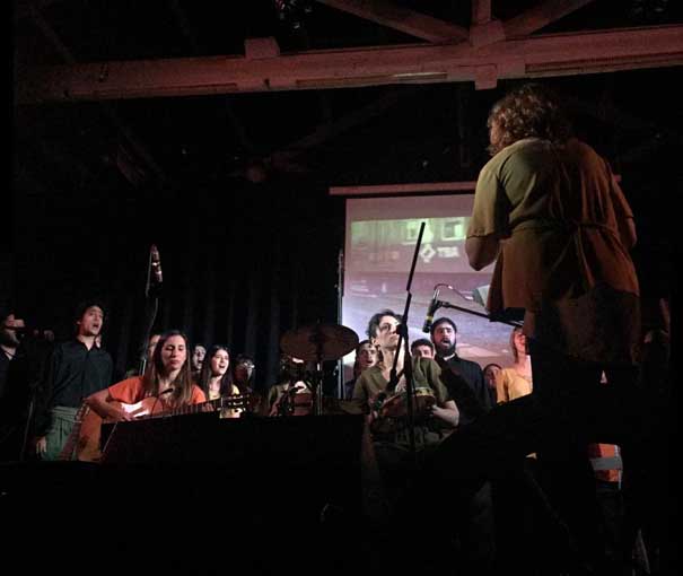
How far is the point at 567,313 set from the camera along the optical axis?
5.78 ft

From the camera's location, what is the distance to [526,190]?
74.7 inches

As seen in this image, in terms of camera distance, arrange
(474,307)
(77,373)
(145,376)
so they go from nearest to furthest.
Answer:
(145,376), (77,373), (474,307)

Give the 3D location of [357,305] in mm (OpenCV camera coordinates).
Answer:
(182, 201, 7551)

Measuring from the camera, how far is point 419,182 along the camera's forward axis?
27.1 ft

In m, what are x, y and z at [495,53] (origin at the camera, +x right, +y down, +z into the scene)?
(1.24, -1.89, 5.29)

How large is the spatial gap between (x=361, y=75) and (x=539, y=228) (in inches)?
160

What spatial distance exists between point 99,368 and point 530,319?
16.8ft

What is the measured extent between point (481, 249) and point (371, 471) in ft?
2.58

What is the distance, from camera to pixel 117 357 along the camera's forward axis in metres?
8.39

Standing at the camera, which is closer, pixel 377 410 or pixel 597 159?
pixel 597 159

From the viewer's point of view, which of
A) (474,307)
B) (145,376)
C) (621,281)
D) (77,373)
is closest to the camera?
(621,281)

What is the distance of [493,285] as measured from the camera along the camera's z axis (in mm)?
1969

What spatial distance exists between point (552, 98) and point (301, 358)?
3.26 meters

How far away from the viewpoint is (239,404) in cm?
361

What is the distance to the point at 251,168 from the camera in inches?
331

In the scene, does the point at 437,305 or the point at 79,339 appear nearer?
the point at 437,305

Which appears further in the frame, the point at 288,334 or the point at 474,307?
the point at 474,307

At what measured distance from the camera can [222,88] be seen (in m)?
5.78

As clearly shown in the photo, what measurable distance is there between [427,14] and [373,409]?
3.85 metres

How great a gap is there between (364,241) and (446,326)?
2024 millimetres

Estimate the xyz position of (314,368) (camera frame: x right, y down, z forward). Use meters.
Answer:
(-0.21, 0.62, 5.04)

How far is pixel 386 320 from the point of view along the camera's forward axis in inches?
233
